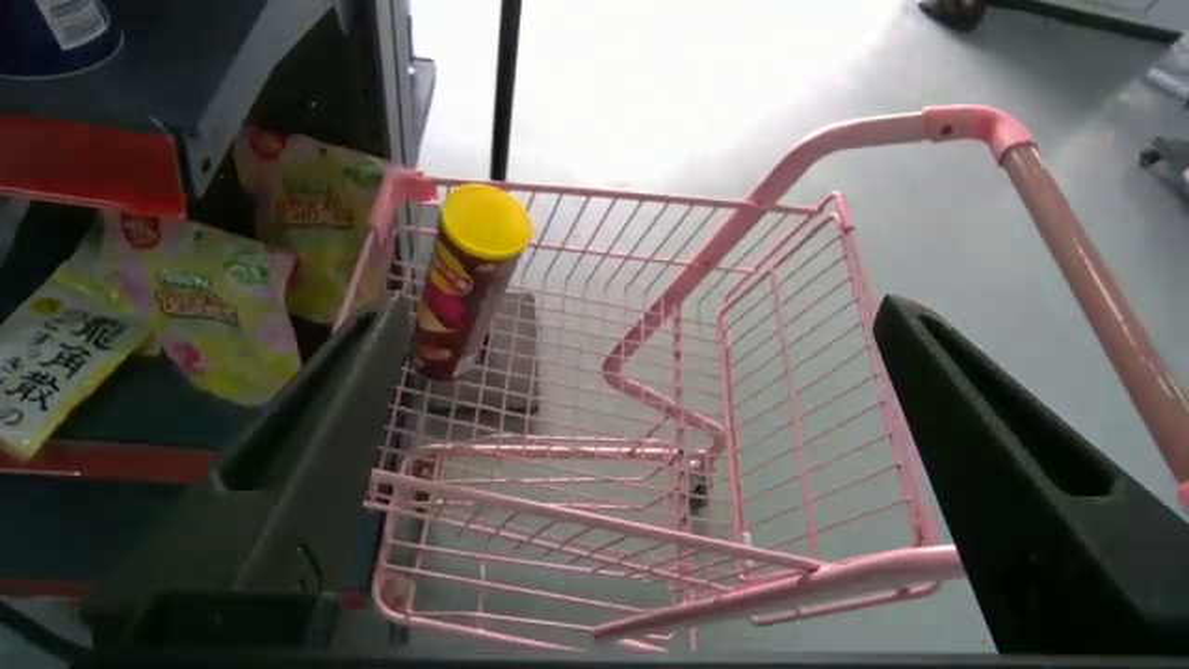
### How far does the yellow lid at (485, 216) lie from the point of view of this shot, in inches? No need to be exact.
It's roughly 18 in from the lens.

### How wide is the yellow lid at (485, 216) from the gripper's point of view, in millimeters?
About 69 mm across.

